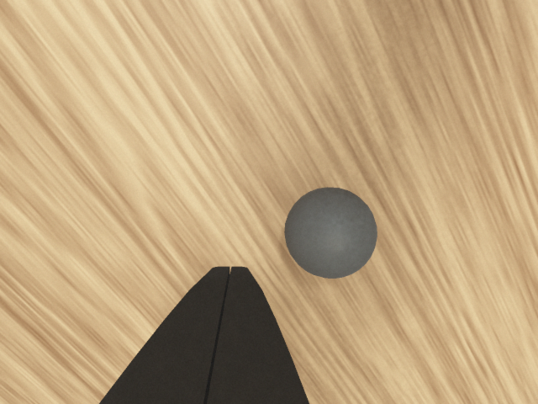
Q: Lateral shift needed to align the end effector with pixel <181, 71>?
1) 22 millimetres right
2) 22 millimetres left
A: 2
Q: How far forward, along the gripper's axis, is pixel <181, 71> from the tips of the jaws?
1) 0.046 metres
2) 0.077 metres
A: 1
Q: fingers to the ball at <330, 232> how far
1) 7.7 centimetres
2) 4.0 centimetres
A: 2
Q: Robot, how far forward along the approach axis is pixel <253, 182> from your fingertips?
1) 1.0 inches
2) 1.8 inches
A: 2
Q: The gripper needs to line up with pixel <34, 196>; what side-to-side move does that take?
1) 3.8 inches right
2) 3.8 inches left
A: 2
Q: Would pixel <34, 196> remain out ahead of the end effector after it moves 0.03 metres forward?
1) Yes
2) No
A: 1
